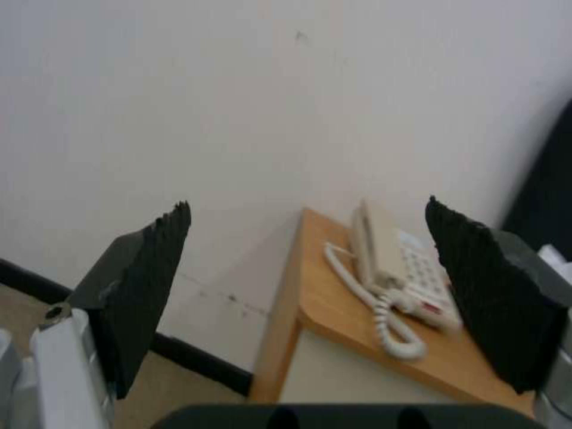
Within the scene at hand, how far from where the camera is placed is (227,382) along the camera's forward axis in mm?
810

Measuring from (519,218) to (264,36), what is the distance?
0.61 metres

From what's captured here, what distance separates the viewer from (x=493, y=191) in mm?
646

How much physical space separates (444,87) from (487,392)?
0.43 meters

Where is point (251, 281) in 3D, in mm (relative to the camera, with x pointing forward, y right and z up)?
(737, -89, -127)

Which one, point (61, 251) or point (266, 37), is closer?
point (266, 37)

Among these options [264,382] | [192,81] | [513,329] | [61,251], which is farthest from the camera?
[61,251]

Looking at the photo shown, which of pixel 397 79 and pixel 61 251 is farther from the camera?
pixel 61 251

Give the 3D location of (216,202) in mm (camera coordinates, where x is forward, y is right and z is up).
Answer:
(690, -167, 20)

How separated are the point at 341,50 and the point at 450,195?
342mm

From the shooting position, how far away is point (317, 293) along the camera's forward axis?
0.41 metres

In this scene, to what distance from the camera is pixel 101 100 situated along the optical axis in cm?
64.6

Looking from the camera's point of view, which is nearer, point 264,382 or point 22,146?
point 264,382

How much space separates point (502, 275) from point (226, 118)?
611 mm

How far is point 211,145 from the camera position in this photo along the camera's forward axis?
2.154ft

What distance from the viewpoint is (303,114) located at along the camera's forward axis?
0.63 m

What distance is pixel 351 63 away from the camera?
597 mm

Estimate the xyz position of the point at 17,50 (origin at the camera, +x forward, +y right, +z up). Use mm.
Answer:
(630, -580, 263)

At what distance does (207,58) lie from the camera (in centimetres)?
61.1

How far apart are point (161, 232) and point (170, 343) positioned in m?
0.79

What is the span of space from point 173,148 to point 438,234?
64.3 cm

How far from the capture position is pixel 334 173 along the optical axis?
0.66 m

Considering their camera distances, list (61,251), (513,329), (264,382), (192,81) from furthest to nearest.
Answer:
1. (61,251)
2. (192,81)
3. (264,382)
4. (513,329)
